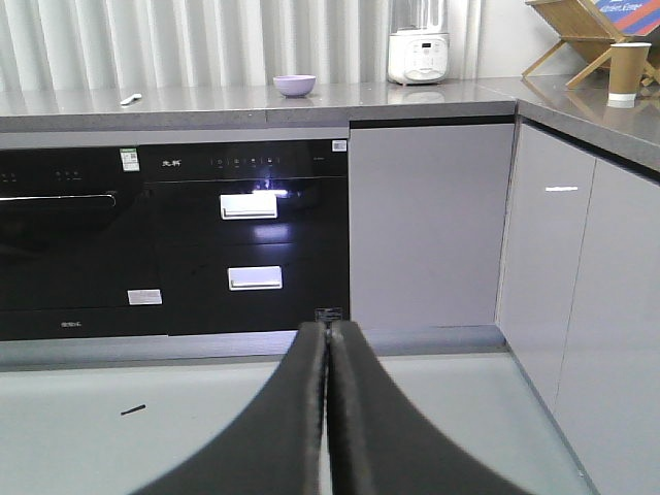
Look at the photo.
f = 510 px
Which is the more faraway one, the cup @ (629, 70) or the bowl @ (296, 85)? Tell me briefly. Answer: The bowl is the farther one.
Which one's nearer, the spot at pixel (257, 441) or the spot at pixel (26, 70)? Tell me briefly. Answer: The spot at pixel (257, 441) is closer to the camera.
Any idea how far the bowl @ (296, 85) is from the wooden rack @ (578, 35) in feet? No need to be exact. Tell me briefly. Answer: About 3 feet apart.
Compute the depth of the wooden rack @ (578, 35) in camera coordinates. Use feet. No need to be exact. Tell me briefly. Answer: I'd say 6 feet.
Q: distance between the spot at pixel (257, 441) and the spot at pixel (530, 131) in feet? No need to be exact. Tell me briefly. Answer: Straight line: 5 feet.
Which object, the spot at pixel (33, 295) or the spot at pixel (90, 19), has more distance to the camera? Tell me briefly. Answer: I'd go with the spot at pixel (90, 19).
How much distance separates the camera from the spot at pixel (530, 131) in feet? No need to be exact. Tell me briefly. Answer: Depth: 4 feet.
